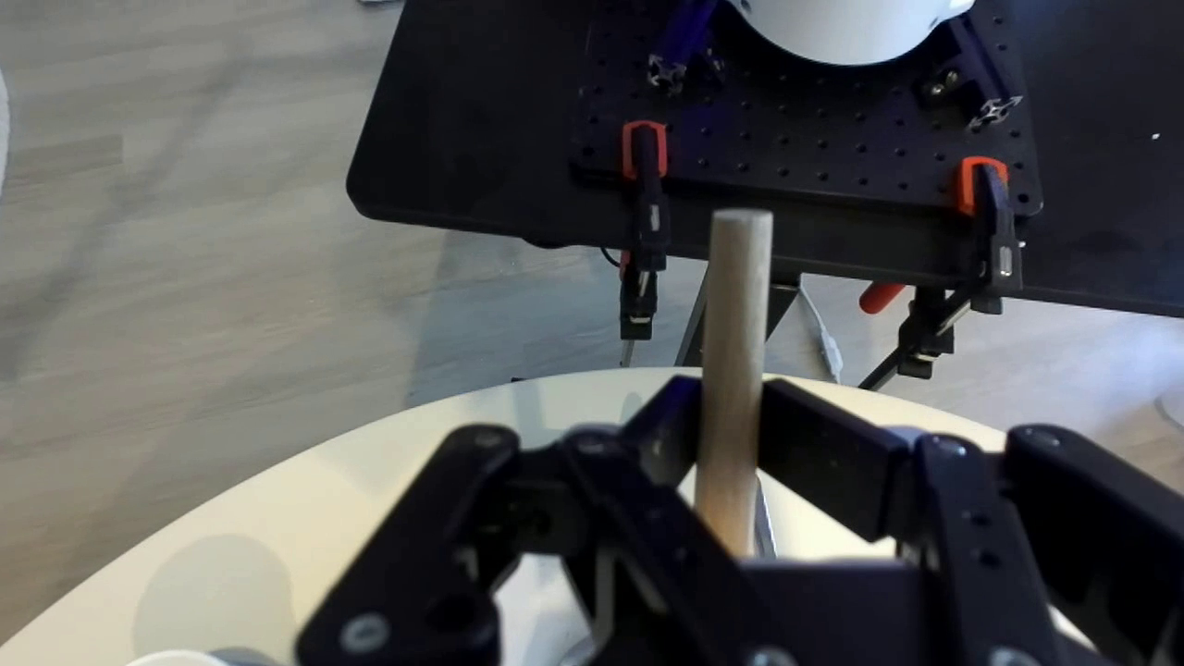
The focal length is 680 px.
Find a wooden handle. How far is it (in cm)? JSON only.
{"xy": [742, 228], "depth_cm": 14.3}
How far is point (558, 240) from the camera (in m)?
0.448
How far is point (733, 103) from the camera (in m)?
0.468
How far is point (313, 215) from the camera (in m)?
1.370
